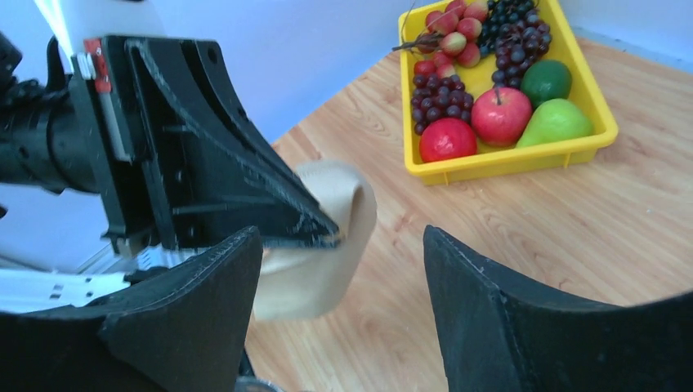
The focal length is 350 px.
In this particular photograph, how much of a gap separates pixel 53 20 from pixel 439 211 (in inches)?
17.49

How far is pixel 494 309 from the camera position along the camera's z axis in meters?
0.079

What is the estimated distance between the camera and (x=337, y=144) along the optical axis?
633 millimetres

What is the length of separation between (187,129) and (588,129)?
451 mm

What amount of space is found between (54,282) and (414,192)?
45.5cm

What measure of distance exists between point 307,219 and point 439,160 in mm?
338

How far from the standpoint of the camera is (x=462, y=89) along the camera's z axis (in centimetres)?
54.8

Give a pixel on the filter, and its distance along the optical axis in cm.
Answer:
(319, 282), 19.8 cm

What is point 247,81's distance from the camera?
2.149ft

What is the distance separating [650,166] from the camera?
42.2 cm

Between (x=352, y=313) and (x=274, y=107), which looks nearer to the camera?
(x=352, y=313)

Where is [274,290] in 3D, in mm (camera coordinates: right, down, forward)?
(-40, 56, 202)

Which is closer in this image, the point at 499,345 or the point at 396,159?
the point at 499,345

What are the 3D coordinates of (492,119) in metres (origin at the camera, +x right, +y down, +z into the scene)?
(0.198, -0.099, 0.464)

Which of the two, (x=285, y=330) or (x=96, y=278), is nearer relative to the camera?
(x=96, y=278)

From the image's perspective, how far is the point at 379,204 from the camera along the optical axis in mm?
534

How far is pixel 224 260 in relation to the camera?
0.348 feet

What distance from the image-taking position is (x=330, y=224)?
0.171m
